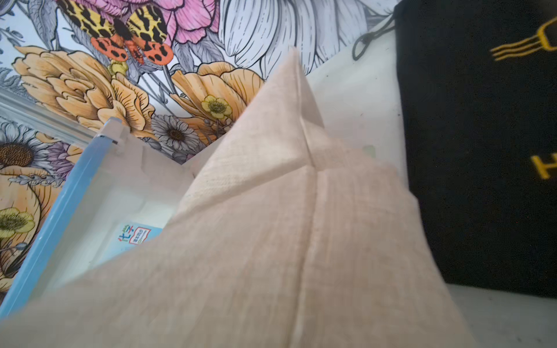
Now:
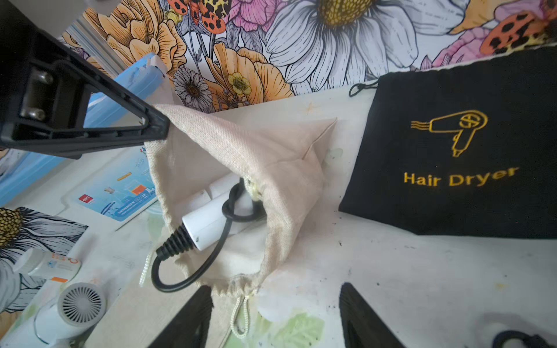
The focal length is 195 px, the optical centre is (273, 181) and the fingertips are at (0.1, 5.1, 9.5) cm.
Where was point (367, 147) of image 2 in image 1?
[418, 129]
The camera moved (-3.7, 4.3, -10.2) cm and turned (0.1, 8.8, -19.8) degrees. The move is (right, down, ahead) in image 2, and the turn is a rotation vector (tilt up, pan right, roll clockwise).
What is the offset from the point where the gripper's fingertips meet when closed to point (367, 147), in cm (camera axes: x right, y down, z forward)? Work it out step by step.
Match in image 1: (418, 129)
Lens distortion: small
Without the rotation = (418, 129) rotated by (-0.1, -8.8, 19.8) degrees = (384, 177)
Disparity in y = 177 - 147 = 30 px
Pixels from centre = 177 - 181 = -4 px
Depth = (focal length * move down - pixels from centre * move ahead) / disparity = (195 * 4.3 - (-4) * (-10.2)) / 30 = (838.5 - 40.8) / 30 = 797.7 / 30 = 26.6 cm
Right of the camera ≈ 12.9 cm
Down from the camera ≈ -4.4 cm
From the fingertips = (right, down, depth) - fingertips = (12.9, -4.4, 26.6) - (0.1, 5.1, 9.5) = (12.8, -9.5, 17.1) cm
If I closed now, would that point be between the fingertips? no
